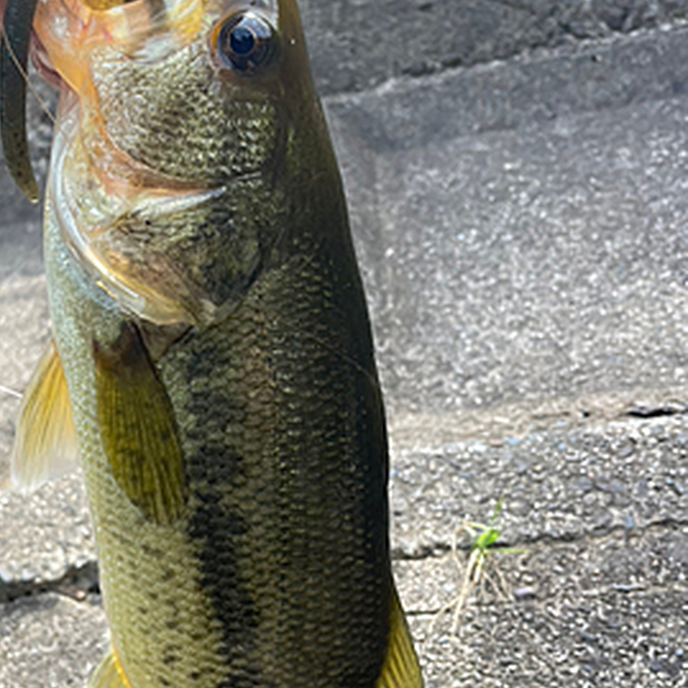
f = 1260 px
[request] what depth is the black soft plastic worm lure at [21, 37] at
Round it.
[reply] About 33 cm.
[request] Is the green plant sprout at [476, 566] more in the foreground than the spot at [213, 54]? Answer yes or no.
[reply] No.
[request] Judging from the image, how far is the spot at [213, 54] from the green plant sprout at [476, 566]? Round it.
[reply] About 24 cm.
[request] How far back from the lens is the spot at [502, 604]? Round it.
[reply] About 47 cm.
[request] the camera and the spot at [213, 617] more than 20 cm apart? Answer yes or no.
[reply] Yes.
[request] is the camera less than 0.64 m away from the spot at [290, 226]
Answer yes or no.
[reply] Yes.
